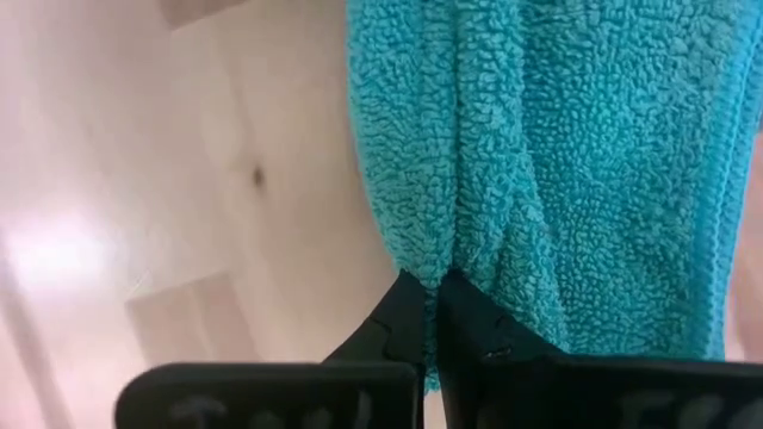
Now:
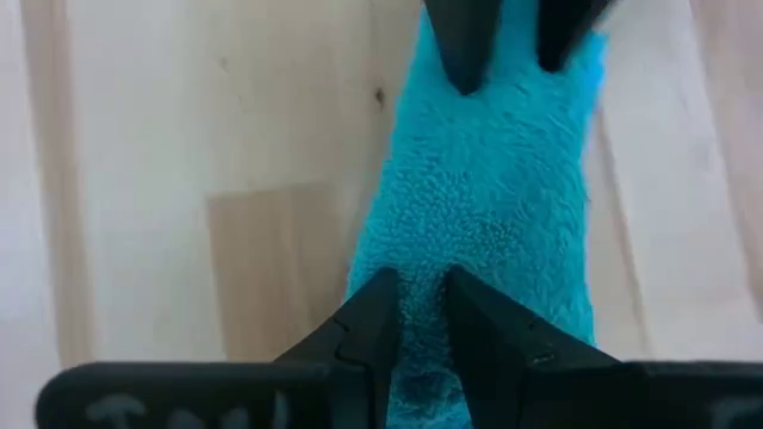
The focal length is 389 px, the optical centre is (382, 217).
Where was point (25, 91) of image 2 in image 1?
out of view
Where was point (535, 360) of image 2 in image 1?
on the gripper
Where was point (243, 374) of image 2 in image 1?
on the gripper
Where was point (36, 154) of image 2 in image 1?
out of view
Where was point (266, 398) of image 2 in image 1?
on the gripper
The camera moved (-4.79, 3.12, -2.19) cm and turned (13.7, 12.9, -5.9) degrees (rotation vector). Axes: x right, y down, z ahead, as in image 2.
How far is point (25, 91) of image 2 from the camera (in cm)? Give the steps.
Same point in image 1: out of view, so can't triangulate
Depth ≈ 10.5 cm
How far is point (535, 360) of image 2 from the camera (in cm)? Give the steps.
Same point in image 1: it moves with the camera, so can't triangulate
Depth ≈ 6.0 cm
